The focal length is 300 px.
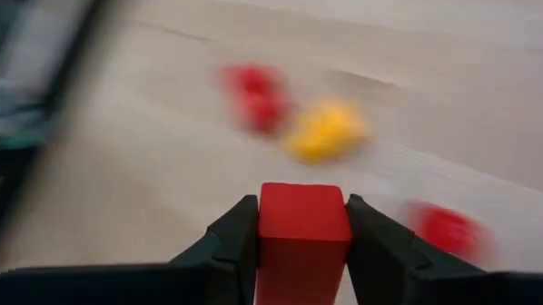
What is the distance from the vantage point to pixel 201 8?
0.351m

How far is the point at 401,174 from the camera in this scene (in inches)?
8.89

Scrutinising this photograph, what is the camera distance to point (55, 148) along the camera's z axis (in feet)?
1.334

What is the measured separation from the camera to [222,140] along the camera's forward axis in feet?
0.981

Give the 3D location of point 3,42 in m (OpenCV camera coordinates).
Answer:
(-0.468, -0.192, 0.524)

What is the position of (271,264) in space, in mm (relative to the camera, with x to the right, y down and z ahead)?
(0, 35, 90)

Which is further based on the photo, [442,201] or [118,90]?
[118,90]

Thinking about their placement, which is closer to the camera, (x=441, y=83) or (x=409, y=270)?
(x=409, y=270)

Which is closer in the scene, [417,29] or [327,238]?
[327,238]

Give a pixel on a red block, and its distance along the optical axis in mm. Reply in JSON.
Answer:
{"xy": [302, 229], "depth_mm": 87}

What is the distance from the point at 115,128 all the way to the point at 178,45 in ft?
0.419

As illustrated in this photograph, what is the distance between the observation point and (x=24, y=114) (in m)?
0.416

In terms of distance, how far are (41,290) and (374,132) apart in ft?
0.776

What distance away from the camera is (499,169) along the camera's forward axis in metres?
0.201

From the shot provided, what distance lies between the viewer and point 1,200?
1.314 ft

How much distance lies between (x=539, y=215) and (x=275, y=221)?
0.202 meters

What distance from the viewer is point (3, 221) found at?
40.4cm

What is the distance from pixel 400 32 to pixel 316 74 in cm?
7.9
